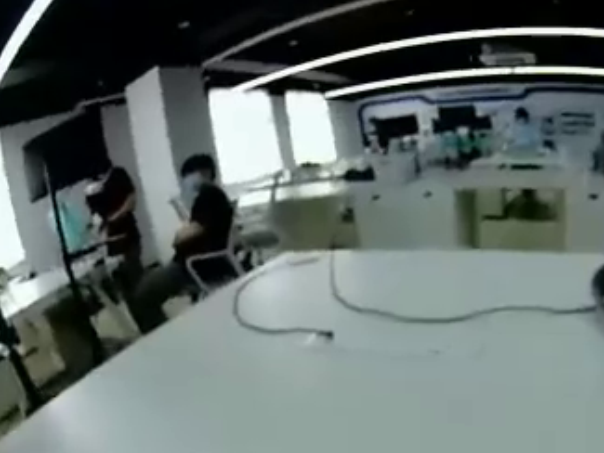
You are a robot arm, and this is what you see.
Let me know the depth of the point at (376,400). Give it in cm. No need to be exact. Around 49cm
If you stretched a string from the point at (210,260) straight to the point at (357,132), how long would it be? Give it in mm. Around 3726mm
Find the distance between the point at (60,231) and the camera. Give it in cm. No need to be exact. Around 167cm
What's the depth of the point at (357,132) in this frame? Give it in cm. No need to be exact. Around 546cm
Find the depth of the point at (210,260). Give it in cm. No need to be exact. Around 233cm
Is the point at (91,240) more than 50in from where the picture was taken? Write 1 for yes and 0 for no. 1
